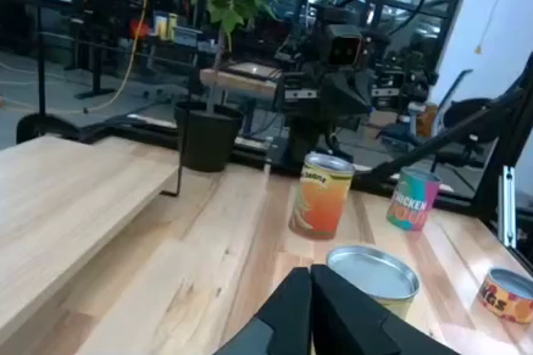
how wide would u say the can at (326, 173) is
Tell me briefly.
Answer: Somewhere near 0.061 meters.
How long do you think the can at (326, 173) is? Tell me briefly.
Answer: Estimated 0.109 meters.
How far does the camera sit from the can at (326, 173)? Tell me briefly.
Answer: Depth: 0.491 meters.
